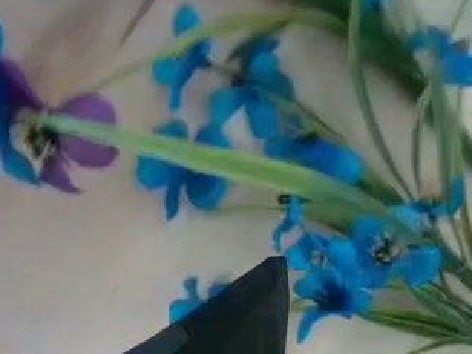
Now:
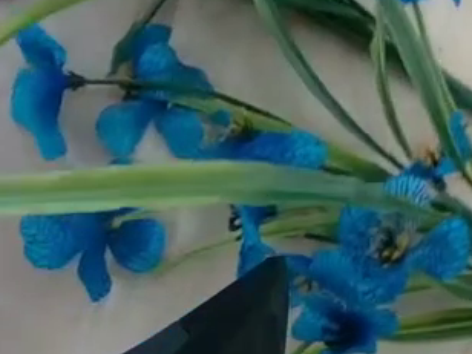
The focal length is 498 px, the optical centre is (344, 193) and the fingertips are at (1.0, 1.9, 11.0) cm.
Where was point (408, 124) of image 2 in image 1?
[425, 165]
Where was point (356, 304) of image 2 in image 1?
[348, 282]
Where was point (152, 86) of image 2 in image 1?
[253, 81]
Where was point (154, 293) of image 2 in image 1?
[206, 226]
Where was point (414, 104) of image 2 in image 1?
[434, 152]
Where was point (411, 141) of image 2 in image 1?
[423, 178]
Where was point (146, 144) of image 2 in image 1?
[235, 119]
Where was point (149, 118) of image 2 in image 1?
[243, 102]
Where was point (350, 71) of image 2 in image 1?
[397, 110]
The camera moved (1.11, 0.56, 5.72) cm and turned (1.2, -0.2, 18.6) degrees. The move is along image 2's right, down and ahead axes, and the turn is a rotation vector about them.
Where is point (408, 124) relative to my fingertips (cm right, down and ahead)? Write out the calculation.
Match in image 1: (425, 165)
Lens distortion: small
Without the rotation = (425, 165) rotated by (-1.2, 0.2, -18.6) degrees = (415, 151)
Shift in y = 151 - 124 = 27 px
Pixels from centre = 151 - 193 = -42 px
Depth = (focal length * move down - pixels from centre * move ahead) / shift = (498 * 0.56 - (-42) * 5.72) / 27 = (278.88 - (-240.24)) / 27 = 519.12 / 27 = 19.2 cm
Right of the camera = (x - centre x) * depth / focal length = (408 - 344) * 19.2 / 498 = 2.5 cm
Down from the camera = (y - centre y) * depth / focal length = (124 - 193) * 19.2 / 498 = -2.7 cm
From the fingertips = (right, down, depth) - fingertips = (2.5, -2.7, 19.2) - (1.0, 1.9, 11.0) = (1.5, -4.6, 8.2) cm
Between the fingers? no
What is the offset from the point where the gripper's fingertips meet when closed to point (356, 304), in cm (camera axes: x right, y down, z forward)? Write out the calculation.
Match in image 1: (348, 282)
Lens distortion: small
Without the rotation = (348, 282) rotated by (-1.2, 0.2, -18.6) degrees = (380, 286)
Shift in x = 380 - 356 = 24 px
Pixels from centre = 380 - 344 = 36 px
Depth = (focal length * move right - pixels from centre * move ahead) / shift = (498 * 1.11 - 36 * 5.72) / 24 = (552.78 - 205.92) / 24 = 346.86 / 24 = 14.5 cm
Right of the camera = (x - centre x) * depth / focal length = (356 - 344) * 14.5 / 498 = 0.3 cm
Down from the camera = (y - centre y) * depth / focal length = (304 - 193) * 14.5 / 498 = 3.2 cm
From the fingertips = (right, down, depth) - fingertips = (0.3, 3.2, 14.5) - (1.0, 1.9, 11.0) = (-0.7, 1.3, 3.5) cm
Between the fingers? no
